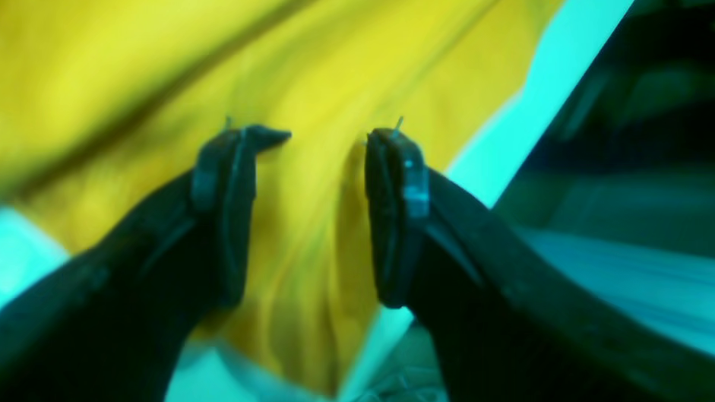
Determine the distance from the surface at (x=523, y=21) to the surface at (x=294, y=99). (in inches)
Somewhere around 4.9 inches.
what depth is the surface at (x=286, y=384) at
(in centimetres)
About 13.7 centimetres from the camera.
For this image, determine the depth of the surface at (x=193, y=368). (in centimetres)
Around 11.8 centimetres.
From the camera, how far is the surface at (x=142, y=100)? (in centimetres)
9.7 centimetres.
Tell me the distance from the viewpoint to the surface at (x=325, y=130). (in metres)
Depth: 0.130 metres.
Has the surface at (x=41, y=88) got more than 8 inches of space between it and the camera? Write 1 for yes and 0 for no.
0
